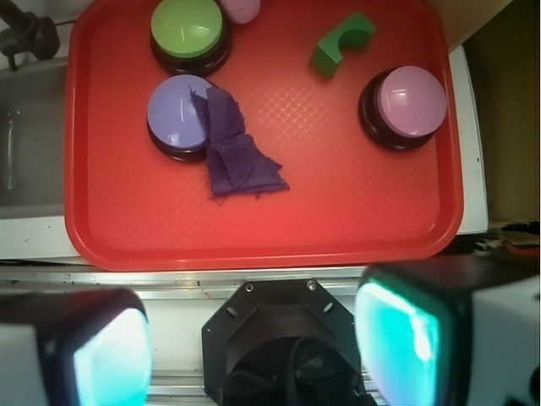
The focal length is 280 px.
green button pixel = 189,31
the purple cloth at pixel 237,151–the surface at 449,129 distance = 226 mm
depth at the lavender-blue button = 263 mm
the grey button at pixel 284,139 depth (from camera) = grey button not visible
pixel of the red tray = 339,219
